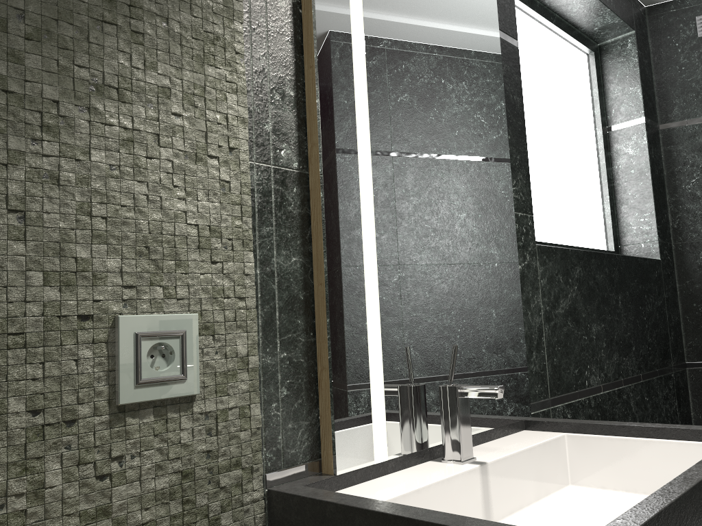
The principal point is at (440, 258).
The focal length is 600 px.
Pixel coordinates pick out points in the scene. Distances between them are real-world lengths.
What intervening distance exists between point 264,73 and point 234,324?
0.48 m

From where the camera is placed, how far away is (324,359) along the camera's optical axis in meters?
1.13

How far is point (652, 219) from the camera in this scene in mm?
2684

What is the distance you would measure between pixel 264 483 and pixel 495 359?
67cm

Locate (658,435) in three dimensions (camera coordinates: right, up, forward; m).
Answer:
(0.49, -0.40, 1.35)

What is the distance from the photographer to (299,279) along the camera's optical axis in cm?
114

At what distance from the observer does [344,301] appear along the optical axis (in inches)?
45.7

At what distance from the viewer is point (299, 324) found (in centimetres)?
113

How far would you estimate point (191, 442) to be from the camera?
0.94m

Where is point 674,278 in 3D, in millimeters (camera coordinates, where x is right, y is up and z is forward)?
(1079, -92, 2760)

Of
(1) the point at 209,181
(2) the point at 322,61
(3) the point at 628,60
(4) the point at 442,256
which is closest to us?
(1) the point at 209,181

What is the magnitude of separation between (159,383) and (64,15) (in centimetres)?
56

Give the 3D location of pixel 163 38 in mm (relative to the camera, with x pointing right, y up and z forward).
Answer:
(-458, 364, 990)

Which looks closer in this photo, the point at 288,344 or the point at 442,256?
the point at 288,344

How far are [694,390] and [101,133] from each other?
2.57 metres

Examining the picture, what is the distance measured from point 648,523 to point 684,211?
229 cm

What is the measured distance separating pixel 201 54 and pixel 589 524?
115 cm

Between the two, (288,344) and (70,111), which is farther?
(288,344)

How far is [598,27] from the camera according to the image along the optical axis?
8.91 feet

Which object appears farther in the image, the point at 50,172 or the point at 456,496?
the point at 456,496

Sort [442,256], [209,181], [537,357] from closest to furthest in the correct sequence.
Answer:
[209,181] → [442,256] → [537,357]

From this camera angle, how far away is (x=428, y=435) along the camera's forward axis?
4.25 feet

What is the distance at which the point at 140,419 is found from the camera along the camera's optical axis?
888mm
